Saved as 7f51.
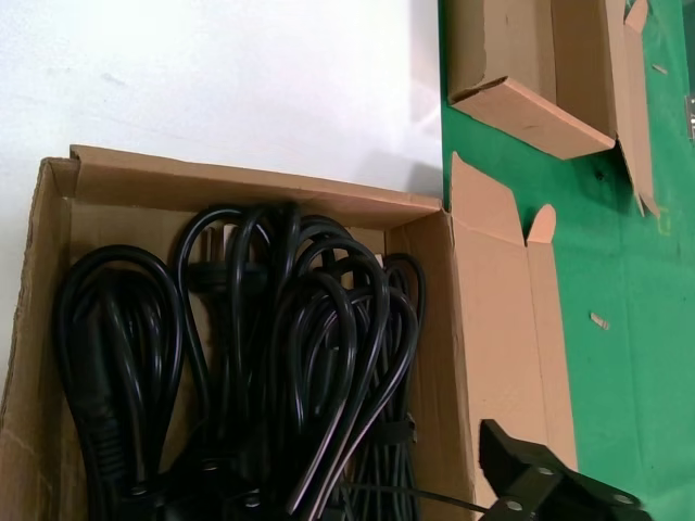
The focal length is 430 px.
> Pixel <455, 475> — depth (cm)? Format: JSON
{"answer_cm": 23.2}
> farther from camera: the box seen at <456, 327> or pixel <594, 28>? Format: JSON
{"answer": "pixel <594, 28>"}
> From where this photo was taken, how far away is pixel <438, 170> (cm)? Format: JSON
{"answer_cm": 31.6}
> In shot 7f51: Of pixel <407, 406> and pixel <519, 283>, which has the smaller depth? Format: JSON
{"answer": "pixel <407, 406>"}
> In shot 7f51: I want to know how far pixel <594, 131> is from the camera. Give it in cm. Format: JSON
{"answer_cm": 37.5}
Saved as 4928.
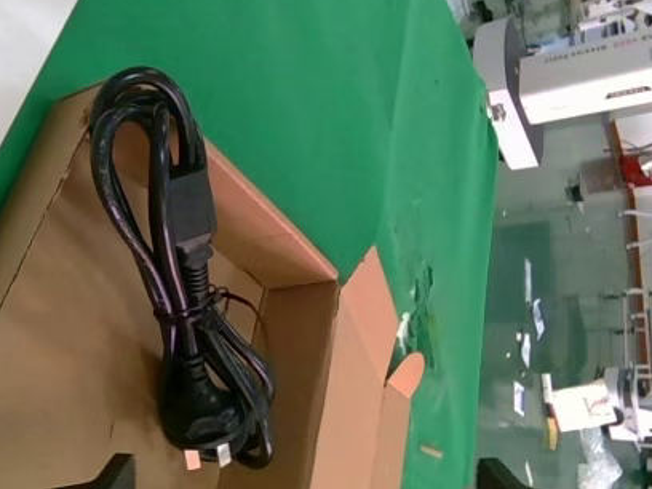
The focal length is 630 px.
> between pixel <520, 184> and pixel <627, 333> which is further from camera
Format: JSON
{"answer": "pixel <627, 333>"}
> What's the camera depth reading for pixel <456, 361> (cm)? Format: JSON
{"answer_cm": 65.2}
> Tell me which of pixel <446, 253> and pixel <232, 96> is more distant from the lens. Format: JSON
{"answer": "pixel <446, 253>"}
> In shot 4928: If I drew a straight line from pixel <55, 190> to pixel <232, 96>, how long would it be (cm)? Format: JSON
{"answer_cm": 18.3}
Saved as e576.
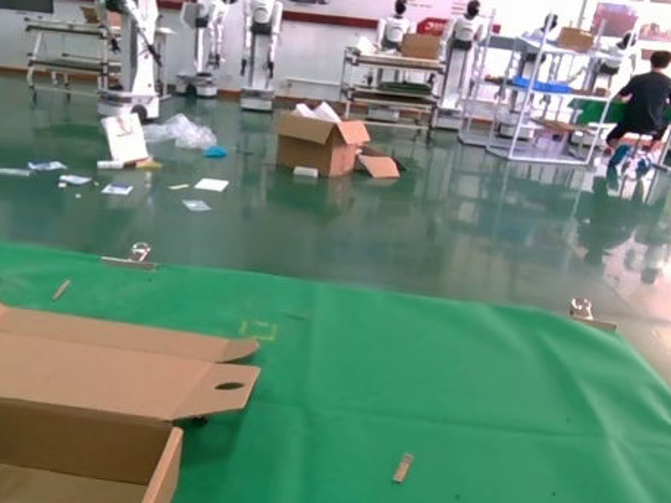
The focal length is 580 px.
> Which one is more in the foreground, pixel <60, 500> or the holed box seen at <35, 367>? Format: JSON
{"answer": "pixel <60, 500>"}
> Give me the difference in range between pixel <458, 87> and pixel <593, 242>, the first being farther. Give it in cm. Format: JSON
{"answer_cm": 200.5}
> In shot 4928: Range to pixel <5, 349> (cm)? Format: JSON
{"answer_cm": 23.2}
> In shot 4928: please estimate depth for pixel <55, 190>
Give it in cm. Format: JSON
{"answer_cm": 20.7}
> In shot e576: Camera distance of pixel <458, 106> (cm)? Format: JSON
{"answer_cm": 565.8}
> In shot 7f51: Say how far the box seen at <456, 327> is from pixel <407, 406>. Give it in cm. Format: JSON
{"answer_cm": 5.4}
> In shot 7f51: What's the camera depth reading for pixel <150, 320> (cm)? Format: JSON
{"answer_cm": 17.2}
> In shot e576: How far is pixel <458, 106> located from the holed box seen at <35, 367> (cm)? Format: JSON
{"answer_cm": 559.6}
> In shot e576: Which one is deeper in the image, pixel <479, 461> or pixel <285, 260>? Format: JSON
{"answer": "pixel <285, 260>"}
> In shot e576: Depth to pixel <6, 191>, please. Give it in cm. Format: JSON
{"answer_cm": 317.3}
